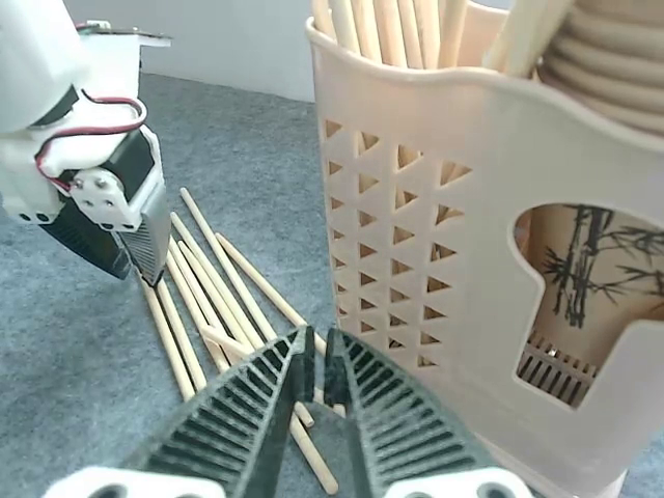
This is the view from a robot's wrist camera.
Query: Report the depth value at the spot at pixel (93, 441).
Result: 20.8 cm.
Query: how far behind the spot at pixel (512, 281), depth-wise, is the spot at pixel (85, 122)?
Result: 5.8 cm.
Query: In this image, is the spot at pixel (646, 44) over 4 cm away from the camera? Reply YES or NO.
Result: YES.
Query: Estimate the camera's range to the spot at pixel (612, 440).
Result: 15.3 cm.
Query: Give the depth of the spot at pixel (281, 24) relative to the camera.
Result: 47.3 cm.
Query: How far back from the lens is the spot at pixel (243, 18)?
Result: 48.8 cm.
